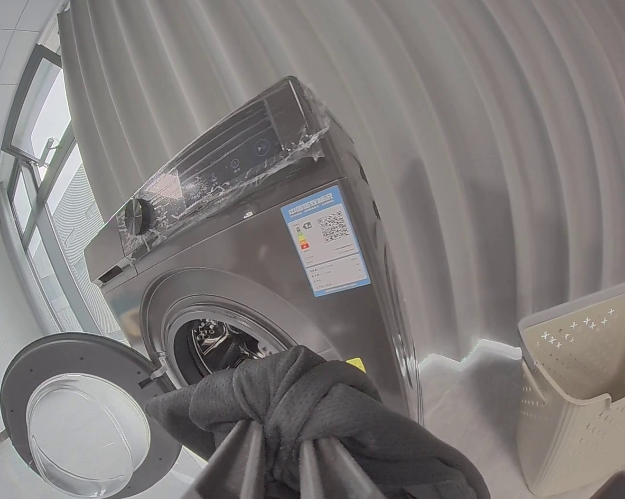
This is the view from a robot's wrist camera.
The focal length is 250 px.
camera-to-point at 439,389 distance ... 0.728 m
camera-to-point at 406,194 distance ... 0.766 m
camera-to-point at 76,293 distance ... 1.862 m
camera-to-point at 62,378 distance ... 0.299 m
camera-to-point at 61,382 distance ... 0.294 m
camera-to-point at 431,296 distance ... 0.824 m
